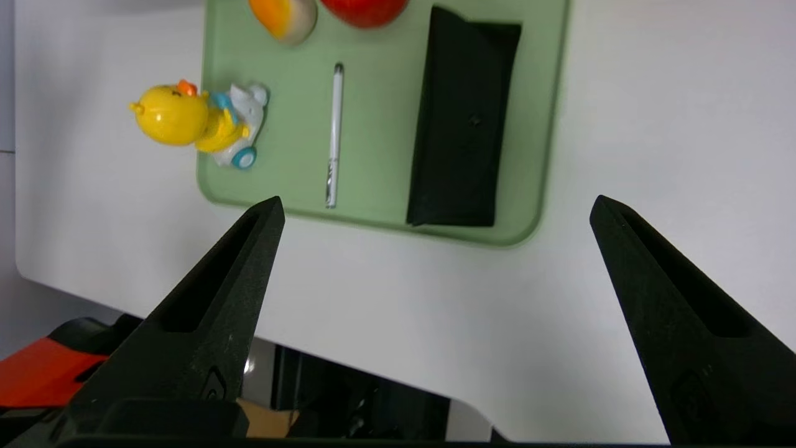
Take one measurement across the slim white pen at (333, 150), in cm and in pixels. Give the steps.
True size ≈ 14.2 cm
Opposite edges: (330, 208), (339, 63)
Size in pixels = sqrt((339 - 330)^2 + (208 - 63)^2) = 145 px
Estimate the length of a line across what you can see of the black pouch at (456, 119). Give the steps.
True size ≈ 6.7 cm
Opposite edges: (419, 115), (503, 125)
Size in pixels = sqrt((503 - 419)^2 + (125 - 115)^2) = 85 px
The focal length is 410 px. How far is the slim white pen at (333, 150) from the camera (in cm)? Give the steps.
Distance from the camera = focal length * true size / size in pixels = 410 * 14.2 / 145 = 40.2 cm
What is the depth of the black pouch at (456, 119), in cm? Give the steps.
Distance from the camera = focal length * true size / size in pixels = 410 * 6.7 / 85 = 32.3 cm
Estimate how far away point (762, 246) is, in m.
0.271
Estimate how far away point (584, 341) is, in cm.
31.7
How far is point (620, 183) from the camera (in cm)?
30.4
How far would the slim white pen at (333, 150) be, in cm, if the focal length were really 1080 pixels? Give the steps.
Distance from the camera = focal length * true size / size in pixels = 1080 * 14.2 / 145 = 105.8 cm
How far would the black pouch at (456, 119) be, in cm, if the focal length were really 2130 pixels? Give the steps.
Distance from the camera = focal length * true size / size in pixels = 2130 * 6.7 / 85 = 167.9 cm
